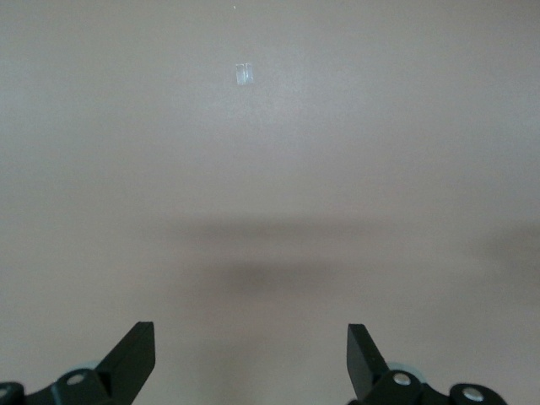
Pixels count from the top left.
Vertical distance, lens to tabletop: 51.0 centimetres
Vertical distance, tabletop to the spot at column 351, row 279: 0.0 centimetres
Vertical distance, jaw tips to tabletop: 36.0 centimetres
